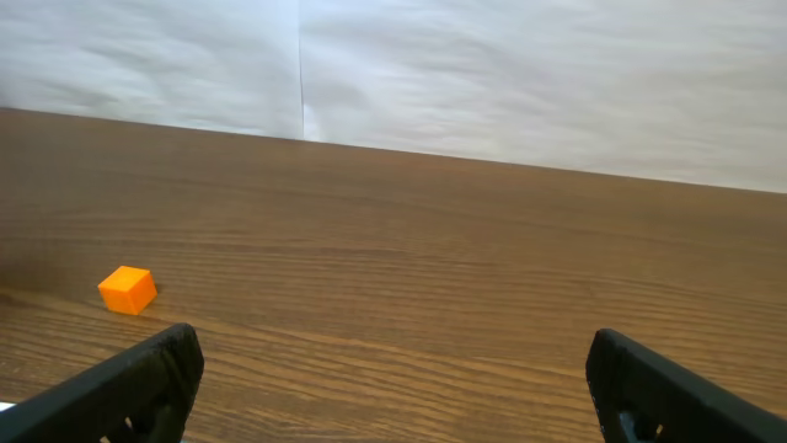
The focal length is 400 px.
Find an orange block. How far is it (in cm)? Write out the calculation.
Position in the image: (127, 288)
Opposite edges: (108, 307), (149, 273)
Apparent size = √((149 − 108)² + (307 − 273)²) = 53 px
Real size ≈ 4.2 cm
Depth = focal length × real size / apparent size = 400 × 4.2 / 53 = 31.7 cm
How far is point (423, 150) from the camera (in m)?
0.62
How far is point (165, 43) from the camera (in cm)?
59.0
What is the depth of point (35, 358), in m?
0.28
